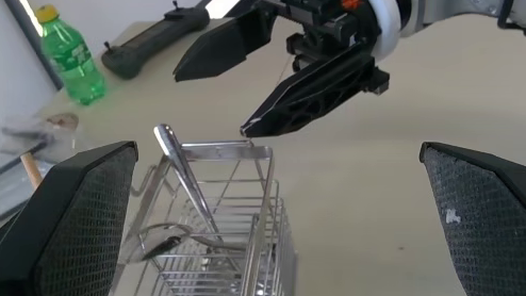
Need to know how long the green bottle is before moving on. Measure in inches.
6.1
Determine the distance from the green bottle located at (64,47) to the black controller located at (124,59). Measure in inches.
4.1
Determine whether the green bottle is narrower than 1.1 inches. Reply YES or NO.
NO
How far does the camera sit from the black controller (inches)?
27.7
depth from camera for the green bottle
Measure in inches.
24.5
